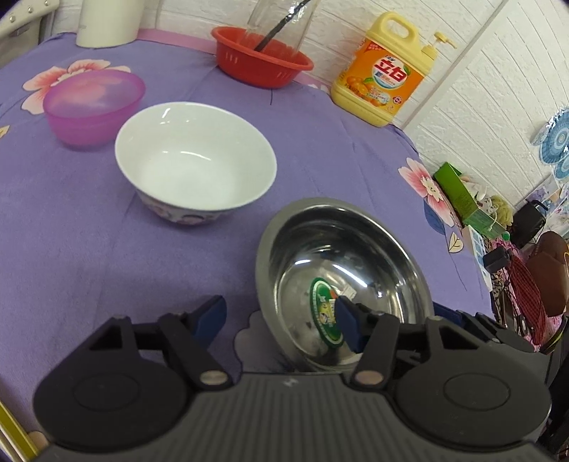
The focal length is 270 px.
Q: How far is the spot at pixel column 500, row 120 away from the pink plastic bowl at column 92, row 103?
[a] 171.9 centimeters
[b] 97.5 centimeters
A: b
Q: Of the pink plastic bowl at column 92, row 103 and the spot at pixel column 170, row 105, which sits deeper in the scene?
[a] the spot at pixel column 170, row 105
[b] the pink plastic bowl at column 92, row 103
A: b
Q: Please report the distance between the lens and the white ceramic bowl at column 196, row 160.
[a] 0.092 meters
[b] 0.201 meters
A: b
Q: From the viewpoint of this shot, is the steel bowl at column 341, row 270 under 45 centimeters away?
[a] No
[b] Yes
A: b
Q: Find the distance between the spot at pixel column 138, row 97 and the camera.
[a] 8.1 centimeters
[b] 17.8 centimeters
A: b
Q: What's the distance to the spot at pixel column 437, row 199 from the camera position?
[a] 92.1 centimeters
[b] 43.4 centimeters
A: b
